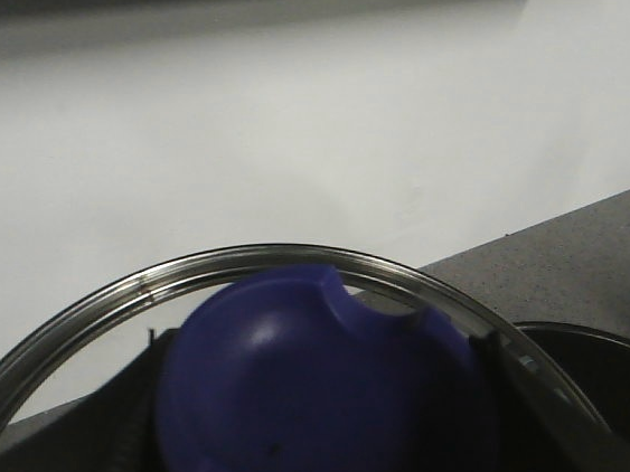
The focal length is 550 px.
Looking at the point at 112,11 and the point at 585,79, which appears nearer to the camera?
the point at 112,11

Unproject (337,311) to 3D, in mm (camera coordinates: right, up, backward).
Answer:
(4, -14, -102)

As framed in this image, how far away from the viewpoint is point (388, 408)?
9.5 cm

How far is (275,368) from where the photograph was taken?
0.322ft

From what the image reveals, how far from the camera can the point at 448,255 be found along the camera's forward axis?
0.565 m

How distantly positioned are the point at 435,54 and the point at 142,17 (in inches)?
8.55

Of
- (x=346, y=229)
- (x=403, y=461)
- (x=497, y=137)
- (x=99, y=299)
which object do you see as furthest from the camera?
(x=497, y=137)

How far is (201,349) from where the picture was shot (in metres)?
0.096

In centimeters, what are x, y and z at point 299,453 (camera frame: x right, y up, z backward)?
(-0.2, -3.5, -9.1)

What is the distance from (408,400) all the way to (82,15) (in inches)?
10.74

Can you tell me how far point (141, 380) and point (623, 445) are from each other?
69 mm

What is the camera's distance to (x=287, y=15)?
33.9cm

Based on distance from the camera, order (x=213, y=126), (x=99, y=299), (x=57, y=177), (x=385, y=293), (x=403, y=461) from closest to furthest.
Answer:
(x=403, y=461) → (x=99, y=299) → (x=385, y=293) → (x=57, y=177) → (x=213, y=126)

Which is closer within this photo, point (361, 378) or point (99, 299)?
point (361, 378)

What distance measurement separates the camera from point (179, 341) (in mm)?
95

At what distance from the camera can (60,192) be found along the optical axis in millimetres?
330

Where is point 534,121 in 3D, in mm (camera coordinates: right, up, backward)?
(206, 108, -511)

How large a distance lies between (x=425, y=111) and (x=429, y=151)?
1.54 inches

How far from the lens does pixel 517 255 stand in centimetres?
57.2

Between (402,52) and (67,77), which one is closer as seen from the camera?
(67,77)

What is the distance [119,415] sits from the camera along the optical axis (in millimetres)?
78

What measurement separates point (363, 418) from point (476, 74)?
404 mm

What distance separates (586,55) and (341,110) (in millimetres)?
261
